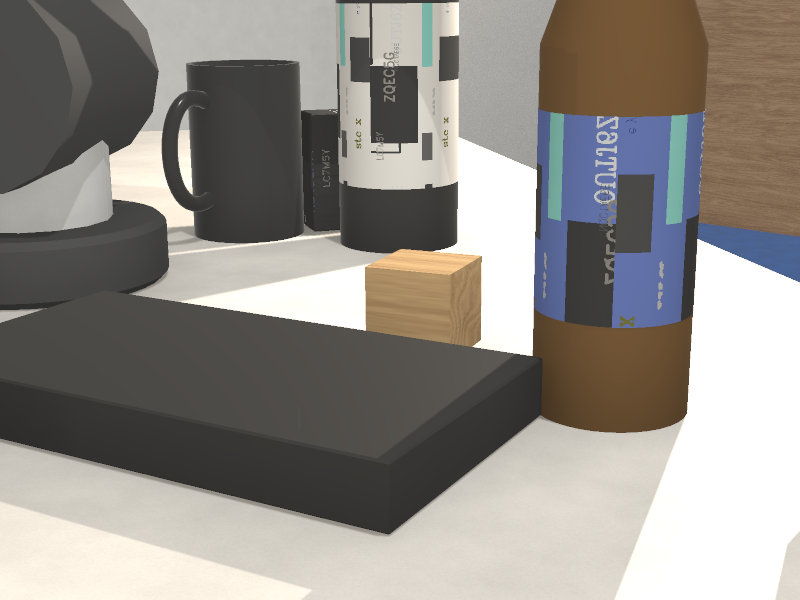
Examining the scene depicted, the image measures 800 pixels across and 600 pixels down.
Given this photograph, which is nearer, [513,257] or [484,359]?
[484,359]

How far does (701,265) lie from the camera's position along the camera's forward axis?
0.69 m

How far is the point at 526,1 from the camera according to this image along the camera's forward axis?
7.890ft

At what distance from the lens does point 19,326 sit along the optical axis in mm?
487

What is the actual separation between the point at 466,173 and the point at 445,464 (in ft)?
2.25

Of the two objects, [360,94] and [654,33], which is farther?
[360,94]

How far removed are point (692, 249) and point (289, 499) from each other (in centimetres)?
17.3

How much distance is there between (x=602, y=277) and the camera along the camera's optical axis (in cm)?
41.7

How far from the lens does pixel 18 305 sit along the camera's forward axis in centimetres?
60.0

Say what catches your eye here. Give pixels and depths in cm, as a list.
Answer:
- box (261,403): 39.4 cm
- cube (425,296): 50.7 cm

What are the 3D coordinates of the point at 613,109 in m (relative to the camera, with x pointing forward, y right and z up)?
(0.402, 0.073, 0.065)

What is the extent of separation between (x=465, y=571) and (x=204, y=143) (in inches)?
18.86

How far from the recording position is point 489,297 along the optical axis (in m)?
0.62

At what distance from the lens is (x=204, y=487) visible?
383mm

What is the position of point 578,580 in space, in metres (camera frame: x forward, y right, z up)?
(0.323, 0.049, -0.077)

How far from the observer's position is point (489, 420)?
15.93 inches

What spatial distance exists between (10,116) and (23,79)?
0.79 inches

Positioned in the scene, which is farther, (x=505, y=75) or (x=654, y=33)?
(x=505, y=75)
